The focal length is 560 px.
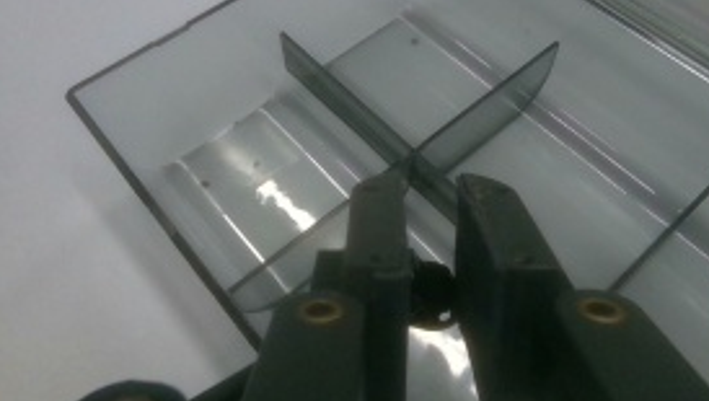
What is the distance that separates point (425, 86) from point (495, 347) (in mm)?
131

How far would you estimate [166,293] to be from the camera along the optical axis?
0.164 metres

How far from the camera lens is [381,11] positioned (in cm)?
19.9

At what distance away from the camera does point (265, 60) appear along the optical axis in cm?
17.8

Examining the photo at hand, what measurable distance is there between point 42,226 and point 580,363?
168 millimetres

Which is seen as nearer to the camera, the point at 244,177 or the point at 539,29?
the point at 244,177

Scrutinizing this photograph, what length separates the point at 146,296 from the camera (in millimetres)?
164

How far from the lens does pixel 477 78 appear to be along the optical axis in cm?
19.2

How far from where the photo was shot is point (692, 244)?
0.158 metres

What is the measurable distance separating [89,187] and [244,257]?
5.8 centimetres

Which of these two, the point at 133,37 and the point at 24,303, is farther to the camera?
the point at 133,37

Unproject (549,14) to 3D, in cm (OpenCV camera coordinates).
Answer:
(7.3, -6.9, 20.3)

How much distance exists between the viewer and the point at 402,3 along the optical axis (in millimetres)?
203

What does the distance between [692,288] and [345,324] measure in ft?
0.418

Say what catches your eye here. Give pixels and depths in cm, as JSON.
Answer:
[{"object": "thin translucent divider", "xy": [487, 104], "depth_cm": 15.9}]

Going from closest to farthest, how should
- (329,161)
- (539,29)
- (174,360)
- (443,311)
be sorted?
(443,311)
(174,360)
(329,161)
(539,29)

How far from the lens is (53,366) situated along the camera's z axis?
0.156m

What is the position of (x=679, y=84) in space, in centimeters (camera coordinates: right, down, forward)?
(11.1, -4.0, 18.6)
